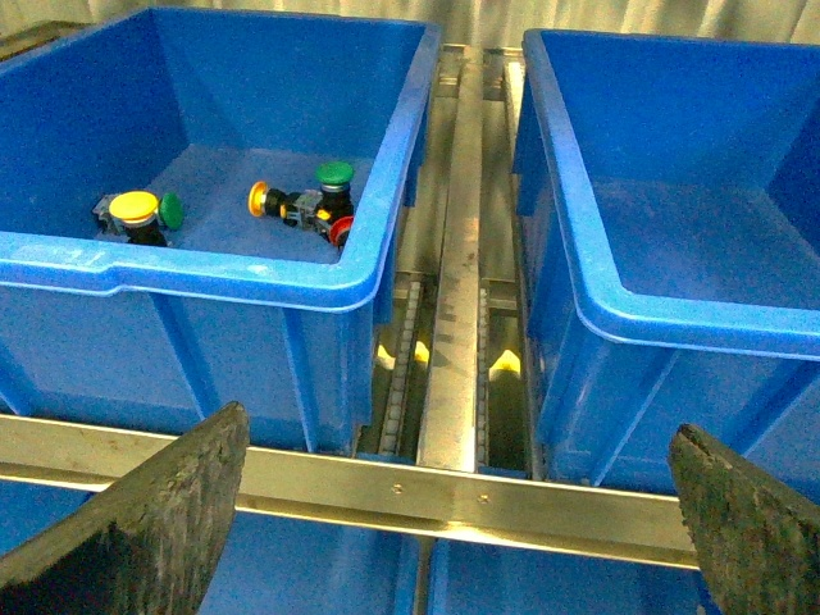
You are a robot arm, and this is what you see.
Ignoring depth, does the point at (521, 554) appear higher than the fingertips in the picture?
no

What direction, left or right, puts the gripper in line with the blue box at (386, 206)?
left

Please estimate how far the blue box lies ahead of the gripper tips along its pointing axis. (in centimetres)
18.9

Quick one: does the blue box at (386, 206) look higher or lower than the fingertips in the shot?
higher

